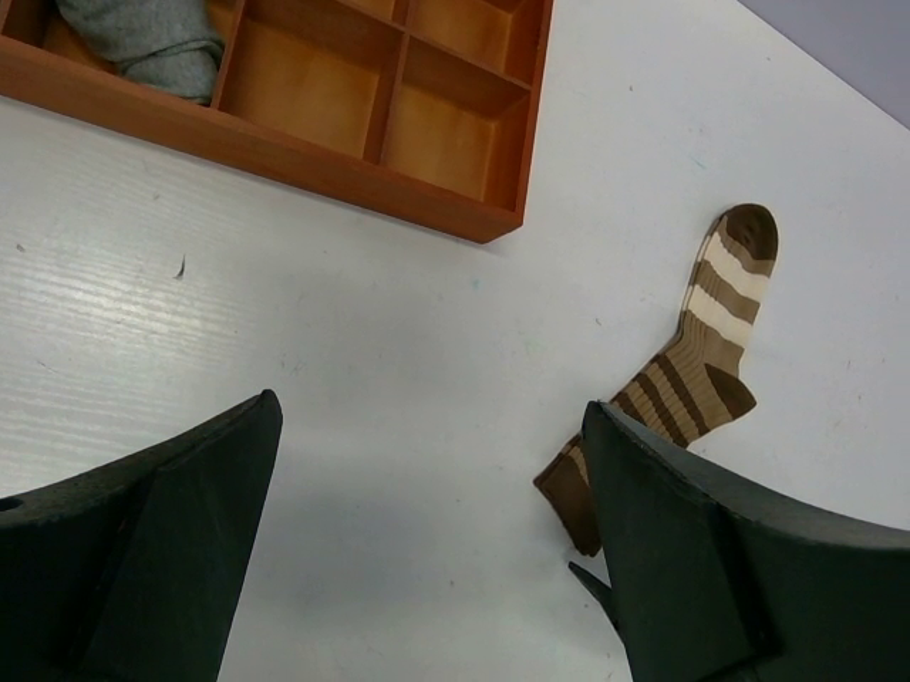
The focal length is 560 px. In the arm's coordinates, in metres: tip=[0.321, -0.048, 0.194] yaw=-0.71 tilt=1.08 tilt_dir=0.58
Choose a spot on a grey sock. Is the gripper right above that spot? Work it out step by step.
Grey sock: at (142, 37)
Going straight down, the gripper lands at: (294, 412)
Gap right in the image ≈ -0.086 m
Gap up in the image ≈ 0.167 m
Image right, in the arm's axes = (cos(yaw), sin(yaw)) = (cos(-0.71), sin(-0.71)) = (0.758, -0.652)
Image up, in the arm's axes = (-sin(yaw), cos(yaw)) = (0.652, 0.758)
Move = gap right × image right + gap up × image up = -0.086 × (0.758, -0.652) + 0.167 × (0.652, 0.758) = (0.044, 0.183) m
New position = tip + move = (0.321, -0.048) + (0.044, 0.183) = (0.365, 0.135) m
Distance to move = √(0.044² + 0.183²) = 0.188 m
Lined up (within 0.02 m)? 0.188 ≥ 0.02, so no
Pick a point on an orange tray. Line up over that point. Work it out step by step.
Orange tray: at (285, 149)
Going straight down, the gripper lands at: (294, 412)
Gap right in the image ≈ -0.020 m
Gap up in the image ≈ 0.131 m
Image right, in the arm's axes = (cos(yaw), sin(yaw)) = (cos(-0.71), sin(-0.71)) = (0.758, -0.652)
Image up, in the arm's axes = (-sin(yaw), cos(yaw)) = (0.652, 0.758)
Move = gap right × image right + gap up × image up = -0.020 × (0.758, -0.652) + 0.131 × (0.652, 0.758) = (0.070, 0.112) m
New position = tip + move = (0.321, -0.048) + (0.070, 0.112) = (0.391, 0.064) m
Distance to move = √(0.070² + 0.112²) = 0.132 m
Lined up before the move (within 0.02 m)? 0.132 ≥ 0.02, so no
